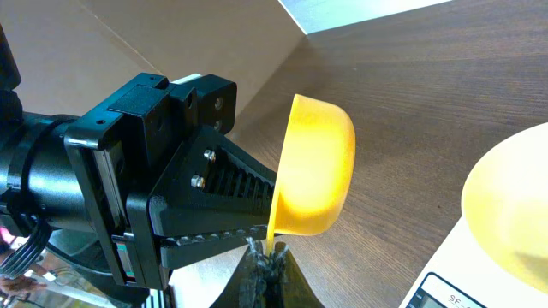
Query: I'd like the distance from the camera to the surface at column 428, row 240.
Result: 27.5 cm
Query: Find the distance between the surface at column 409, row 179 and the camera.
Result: 33.1 cm
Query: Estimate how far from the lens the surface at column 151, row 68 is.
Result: 77.0 cm
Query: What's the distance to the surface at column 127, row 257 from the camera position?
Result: 13.1 cm
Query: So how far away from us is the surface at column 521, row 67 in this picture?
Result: 32.1 cm
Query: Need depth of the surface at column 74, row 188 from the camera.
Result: 12.0 cm
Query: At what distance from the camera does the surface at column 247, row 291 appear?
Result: 6.1 cm
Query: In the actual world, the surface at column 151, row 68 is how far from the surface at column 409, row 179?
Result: 71.8 cm
